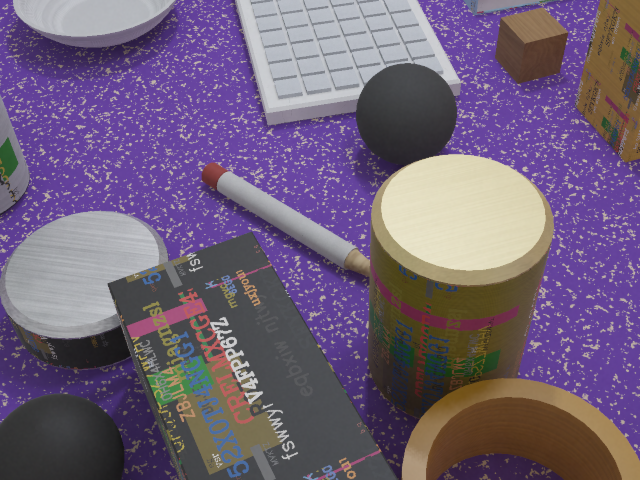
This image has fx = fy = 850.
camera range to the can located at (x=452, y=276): 32.4 cm
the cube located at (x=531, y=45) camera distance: 55.7 cm
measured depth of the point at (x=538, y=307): 44.8 cm
